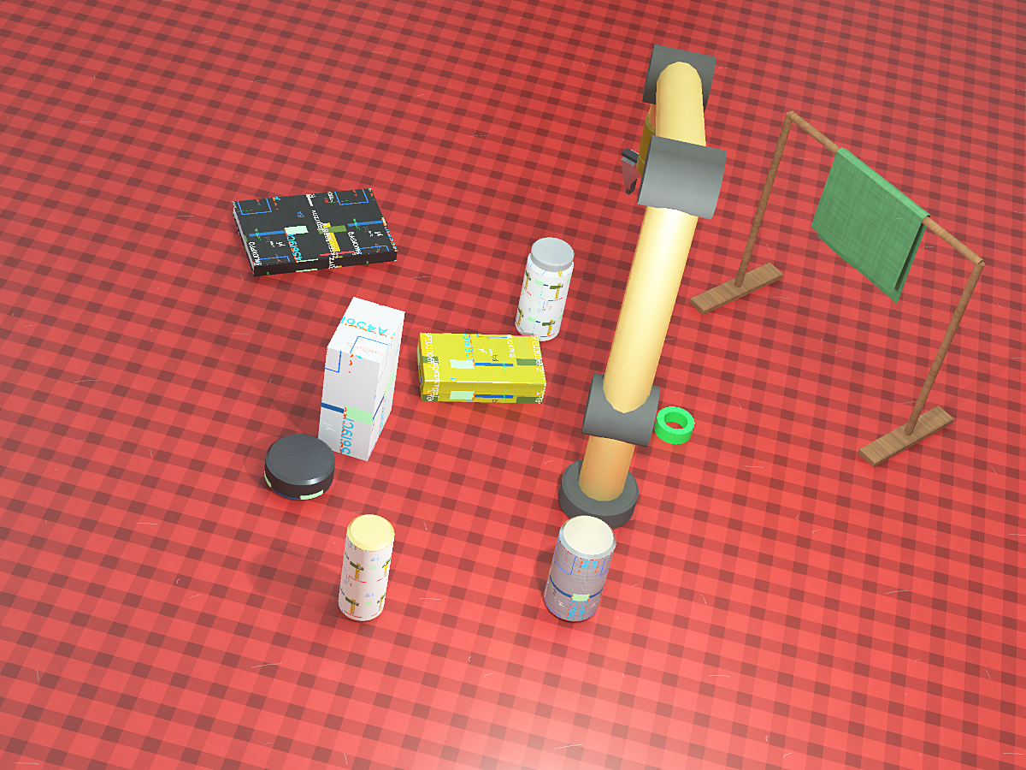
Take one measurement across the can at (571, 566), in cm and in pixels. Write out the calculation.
Actual size ≈ 6.4 cm
Opposite edges: (552, 562), (606, 575)
Apparent size = √((606 − 552)² + (575 − 562)²) = 56 px
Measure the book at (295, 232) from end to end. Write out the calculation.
Actual size ≈ 20.7 cm
Opposite edges: (241, 239), (385, 223)
Apparent size = √((385 − 241)² + (239 − 223)²) = 145 px
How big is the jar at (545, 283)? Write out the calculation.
Actual size ≈ 13.9 cm
Opposite edges: (535, 335), (555, 238)
Apparent size = √((555 − 535)² + (335 − 238)²) = 99 px
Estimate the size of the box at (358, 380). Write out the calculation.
Actual size ≈ 19.8 cm
Opposite edges: (348, 455), (369, 302)
Apparent size = √((369 − 348)² + (455 − 302)²) = 154 px
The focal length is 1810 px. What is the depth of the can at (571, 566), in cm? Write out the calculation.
Depth = focal length × actual size / apparent size = 1810 × 6.4 / 56 = 206.9 cm
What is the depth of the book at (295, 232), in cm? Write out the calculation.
Depth = focal length × actual size / apparent size = 1810 × 20.7 / 145 = 258.4 cm
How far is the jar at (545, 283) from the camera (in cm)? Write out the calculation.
Depth = focal length × actual size / apparent size = 1810 × 13.9 / 99 = 254.1 cm
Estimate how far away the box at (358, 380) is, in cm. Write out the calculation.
Depth = focal length × actual size / apparent size = 1810 × 19.8 / 154 = 232.7 cm
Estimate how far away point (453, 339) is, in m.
2.396
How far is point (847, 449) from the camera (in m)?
2.411
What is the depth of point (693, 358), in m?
2.495
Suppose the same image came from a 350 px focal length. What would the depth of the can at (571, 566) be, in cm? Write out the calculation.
Depth = focal length × actual size / apparent size = 350 × 6.4 / 56 = 40.0 cm
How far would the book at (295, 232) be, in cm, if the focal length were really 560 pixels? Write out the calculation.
Depth = focal length × actual size / apparent size = 560 × 20.7 / 145 = 79.9 cm
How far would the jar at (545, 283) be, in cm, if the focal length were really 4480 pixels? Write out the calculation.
Depth = focal length × actual size / apparent size = 4480 × 13.9 / 99 = 629.0 cm
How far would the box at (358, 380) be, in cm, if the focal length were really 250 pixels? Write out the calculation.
Depth = focal length × actual size / apparent size = 250 × 19.8 / 154 = 32.1 cm
